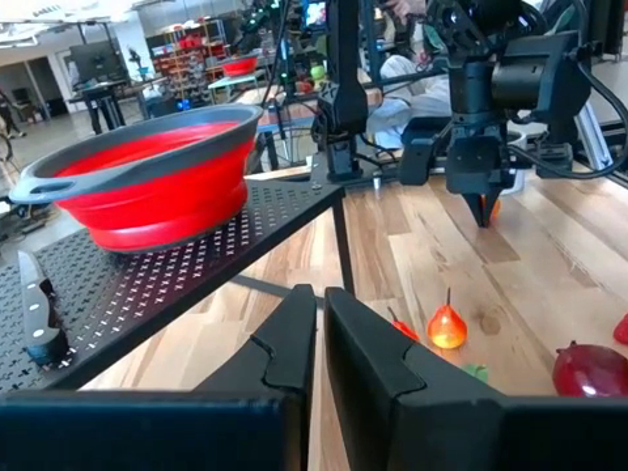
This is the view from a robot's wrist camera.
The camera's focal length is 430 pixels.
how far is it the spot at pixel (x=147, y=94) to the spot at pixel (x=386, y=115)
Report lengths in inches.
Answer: 122.8 in
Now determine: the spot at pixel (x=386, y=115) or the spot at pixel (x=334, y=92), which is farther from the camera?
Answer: The spot at pixel (x=386, y=115)
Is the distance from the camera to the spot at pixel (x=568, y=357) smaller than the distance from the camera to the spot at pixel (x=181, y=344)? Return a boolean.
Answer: True
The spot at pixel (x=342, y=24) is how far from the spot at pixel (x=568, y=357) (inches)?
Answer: 20.7 in
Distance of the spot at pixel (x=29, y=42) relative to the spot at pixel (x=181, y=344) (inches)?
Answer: 184.4 in
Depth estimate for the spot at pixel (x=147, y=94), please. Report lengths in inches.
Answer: 167.3 in
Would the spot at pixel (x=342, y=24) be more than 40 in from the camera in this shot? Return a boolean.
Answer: False
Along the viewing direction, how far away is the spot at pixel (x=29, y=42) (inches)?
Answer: 150.5 in
